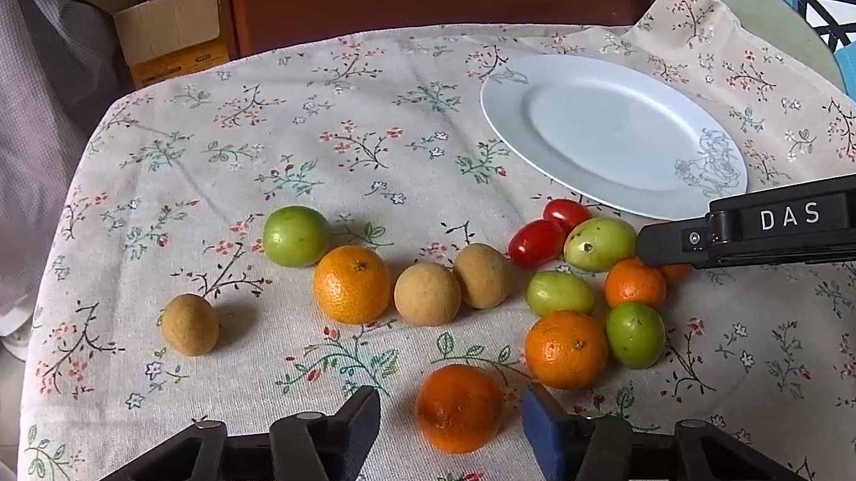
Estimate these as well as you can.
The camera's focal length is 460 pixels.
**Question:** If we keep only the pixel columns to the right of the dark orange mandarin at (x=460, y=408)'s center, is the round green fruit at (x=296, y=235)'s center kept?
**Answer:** no

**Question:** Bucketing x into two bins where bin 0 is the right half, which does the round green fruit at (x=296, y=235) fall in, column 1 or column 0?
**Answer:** column 1

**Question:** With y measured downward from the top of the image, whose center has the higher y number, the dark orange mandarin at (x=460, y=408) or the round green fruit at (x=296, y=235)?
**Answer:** the dark orange mandarin

